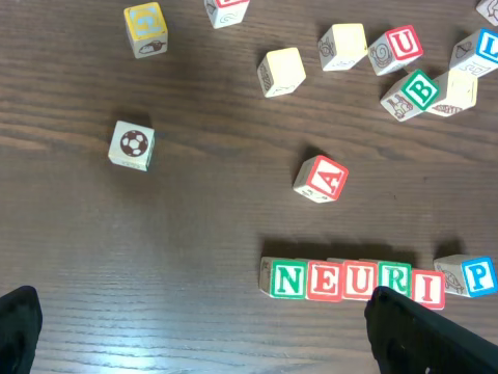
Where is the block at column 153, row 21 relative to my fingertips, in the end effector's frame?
Left 3.9 centimeters, up 7.3 centimeters, forward 24.0 centimeters.

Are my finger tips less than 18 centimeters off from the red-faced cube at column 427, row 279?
No.

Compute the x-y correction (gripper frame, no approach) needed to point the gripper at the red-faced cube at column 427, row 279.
Right 18.9 centimeters, down 11.9 centimeters.

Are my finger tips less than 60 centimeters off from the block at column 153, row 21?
Yes.

